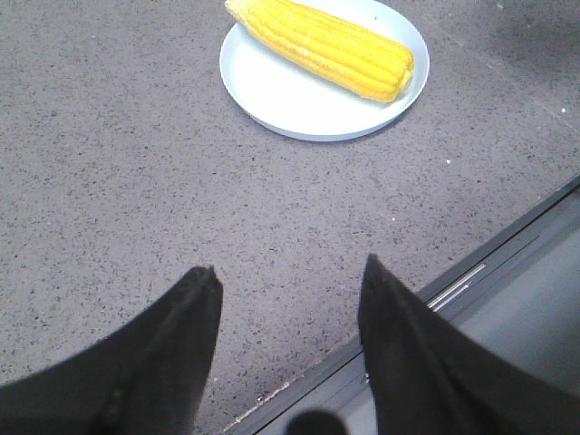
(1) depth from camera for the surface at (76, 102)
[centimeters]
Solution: 39.7 cm, roughly.
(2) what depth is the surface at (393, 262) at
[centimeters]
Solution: Approximately 31.0 cm.
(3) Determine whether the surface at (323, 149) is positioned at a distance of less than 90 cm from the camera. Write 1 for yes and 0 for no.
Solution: 1
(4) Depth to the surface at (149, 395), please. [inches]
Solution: Somewhere near 3.0 in.
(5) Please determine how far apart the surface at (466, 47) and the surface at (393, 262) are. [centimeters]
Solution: It comes to 24.0 cm.
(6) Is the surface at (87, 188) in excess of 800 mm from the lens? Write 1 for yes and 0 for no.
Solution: 0
